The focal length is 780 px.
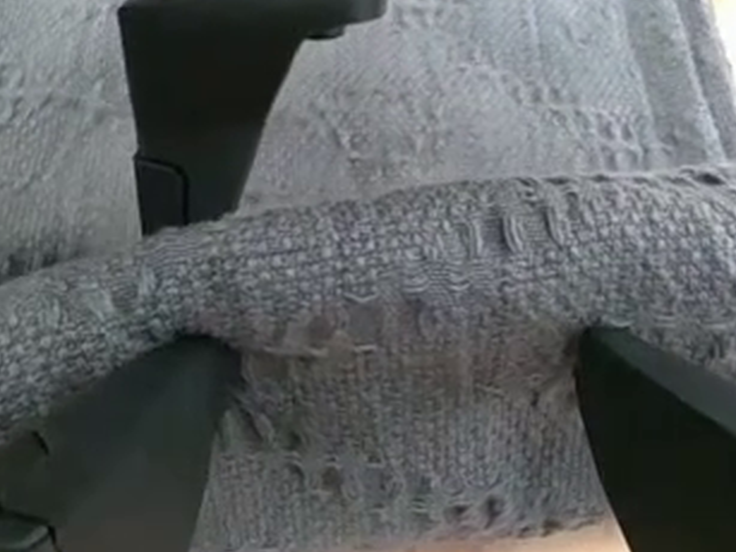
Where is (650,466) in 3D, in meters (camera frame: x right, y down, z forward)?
(0.031, 0.021, 0.088)

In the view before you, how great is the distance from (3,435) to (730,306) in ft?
0.307

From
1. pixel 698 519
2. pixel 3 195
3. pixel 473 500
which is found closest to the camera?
pixel 698 519

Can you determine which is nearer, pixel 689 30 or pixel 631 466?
pixel 631 466

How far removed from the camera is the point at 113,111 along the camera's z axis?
177mm

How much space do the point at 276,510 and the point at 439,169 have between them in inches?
3.79

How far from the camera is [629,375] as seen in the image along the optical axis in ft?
0.303

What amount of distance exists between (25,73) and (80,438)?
0.136 m

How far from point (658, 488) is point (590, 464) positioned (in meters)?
0.030

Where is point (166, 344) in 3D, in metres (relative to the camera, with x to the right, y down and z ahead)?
(-0.025, 0.008, 0.096)

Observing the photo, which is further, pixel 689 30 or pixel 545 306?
pixel 689 30

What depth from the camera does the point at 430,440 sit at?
0.111m

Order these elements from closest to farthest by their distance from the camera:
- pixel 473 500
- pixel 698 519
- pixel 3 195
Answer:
pixel 698 519 → pixel 473 500 → pixel 3 195

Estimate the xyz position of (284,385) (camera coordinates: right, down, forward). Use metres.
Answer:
(-0.011, 0.014, 0.103)

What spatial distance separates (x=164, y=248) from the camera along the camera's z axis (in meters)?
0.099

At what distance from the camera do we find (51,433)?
70mm

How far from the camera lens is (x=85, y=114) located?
0.175 metres

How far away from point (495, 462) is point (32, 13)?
0.154 m

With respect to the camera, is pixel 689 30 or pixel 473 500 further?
pixel 689 30

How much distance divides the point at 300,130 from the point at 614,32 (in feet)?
0.306

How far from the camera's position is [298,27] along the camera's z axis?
3.45 inches

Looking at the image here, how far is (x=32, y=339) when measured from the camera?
0.095 m

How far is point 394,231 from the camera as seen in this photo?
0.099 m
